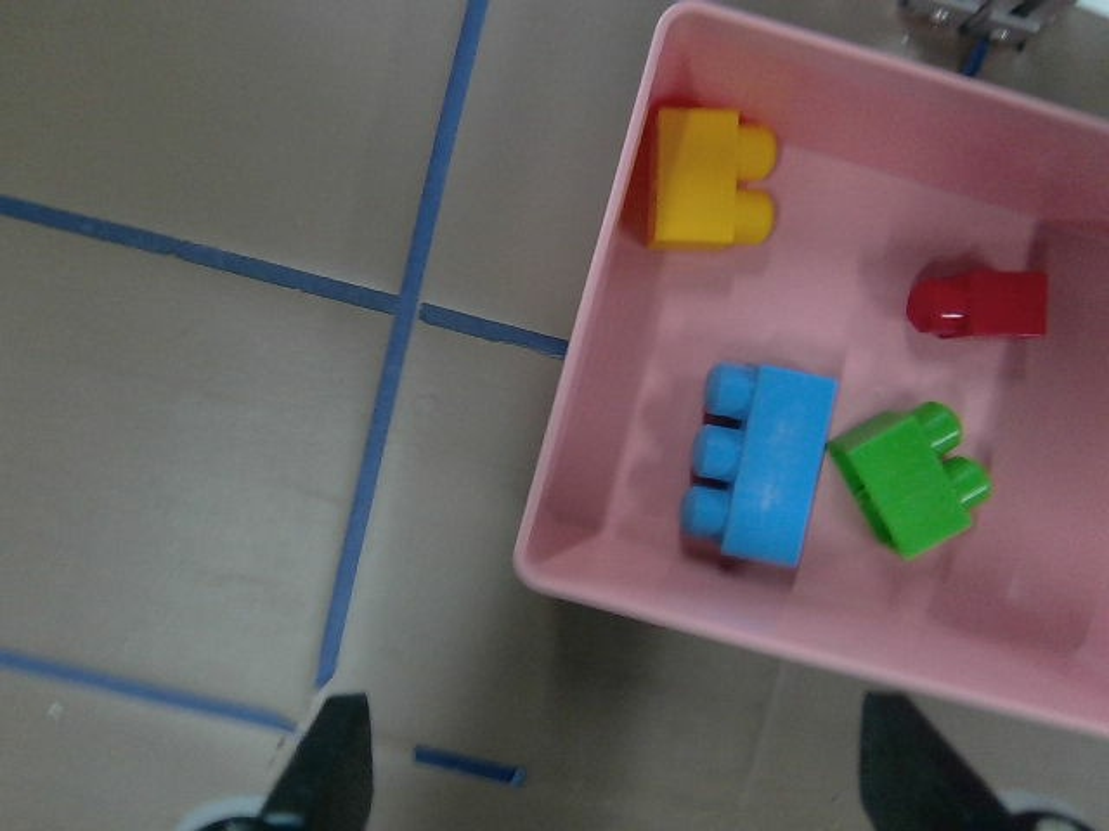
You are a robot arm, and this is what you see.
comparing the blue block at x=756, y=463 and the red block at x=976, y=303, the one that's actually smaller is the red block.
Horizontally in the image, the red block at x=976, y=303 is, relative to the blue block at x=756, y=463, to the right.
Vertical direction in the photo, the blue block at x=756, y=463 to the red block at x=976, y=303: up.
